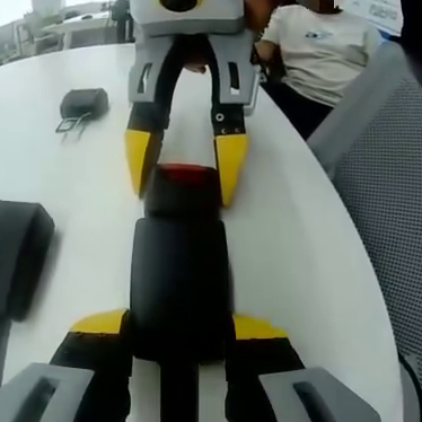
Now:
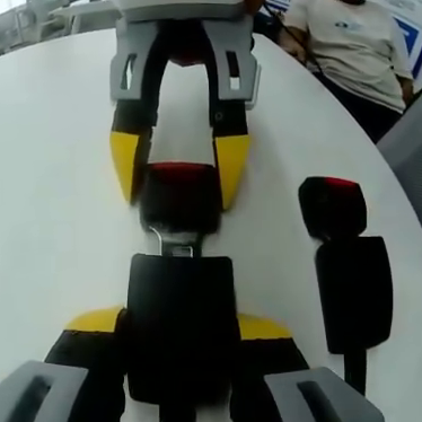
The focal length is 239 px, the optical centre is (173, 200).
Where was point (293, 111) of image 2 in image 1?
[202, 111]
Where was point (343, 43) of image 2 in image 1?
[310, 52]
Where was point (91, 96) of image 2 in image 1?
[29, 109]
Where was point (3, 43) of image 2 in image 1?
[2, 55]
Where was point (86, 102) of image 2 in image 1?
[23, 113]
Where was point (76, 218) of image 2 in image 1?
out of view
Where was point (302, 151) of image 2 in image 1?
[188, 145]
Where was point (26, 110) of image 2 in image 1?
out of view
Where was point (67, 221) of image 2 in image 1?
out of view
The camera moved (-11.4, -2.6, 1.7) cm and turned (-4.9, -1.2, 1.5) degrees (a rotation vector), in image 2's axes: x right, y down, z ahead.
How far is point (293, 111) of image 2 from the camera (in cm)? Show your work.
Match in image 1: (202, 111)
Lens distortion: too large to triangulate
Depth ≈ 26.3 cm
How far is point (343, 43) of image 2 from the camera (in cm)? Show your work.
Match in image 1: (310, 52)
Lens distortion: too large to triangulate
Depth ≈ 50.4 cm
